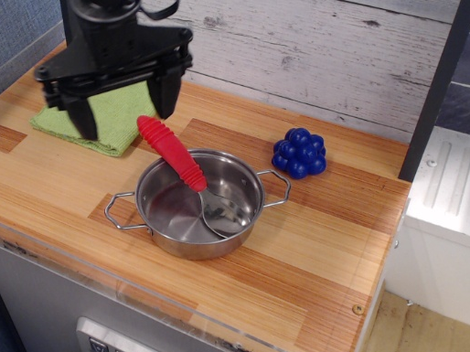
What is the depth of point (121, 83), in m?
0.364
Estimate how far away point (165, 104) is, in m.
0.384
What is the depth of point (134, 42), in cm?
33.0
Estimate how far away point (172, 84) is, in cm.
36.8
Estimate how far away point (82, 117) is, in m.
0.363
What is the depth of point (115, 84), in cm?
36.3
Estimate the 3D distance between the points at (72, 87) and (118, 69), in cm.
3.3
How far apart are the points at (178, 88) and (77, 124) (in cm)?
7.2
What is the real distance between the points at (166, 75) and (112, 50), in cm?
4.5
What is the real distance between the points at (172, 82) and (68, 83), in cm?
6.8
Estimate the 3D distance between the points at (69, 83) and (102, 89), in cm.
2.4
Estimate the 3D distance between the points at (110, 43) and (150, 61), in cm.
4.7
